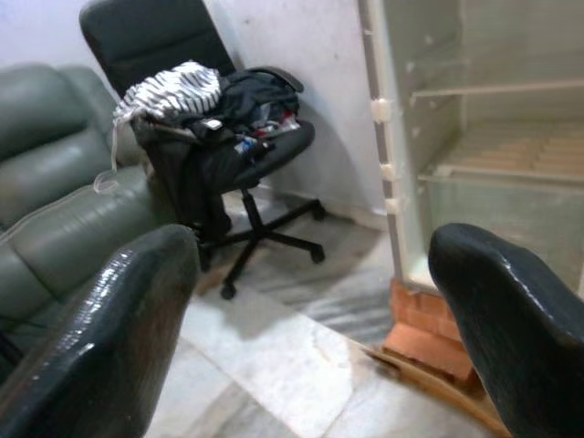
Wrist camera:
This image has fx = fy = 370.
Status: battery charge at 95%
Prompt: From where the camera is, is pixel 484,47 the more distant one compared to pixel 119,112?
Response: No

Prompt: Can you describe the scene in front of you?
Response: I see a room with a pale stone-like floor, a dark office chair piled with clothes and other items, and a greenish-grey padded sofa on the left. On the right is an open, empty cabinet with shelves, like the inside of a fridge, with reddish bricks at its base. My two dark gripper fingers reach in from the bottom corners.

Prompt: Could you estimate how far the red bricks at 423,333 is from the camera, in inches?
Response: 36.6 inches

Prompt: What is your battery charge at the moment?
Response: My battery charge is at 95%.

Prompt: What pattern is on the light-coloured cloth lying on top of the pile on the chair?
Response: It has black and white stripes, a bit like a zebra's.

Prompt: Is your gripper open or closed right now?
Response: My gripper is open, with a wide gap between its two fingers.

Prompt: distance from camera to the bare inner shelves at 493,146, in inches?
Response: 30.6 inches

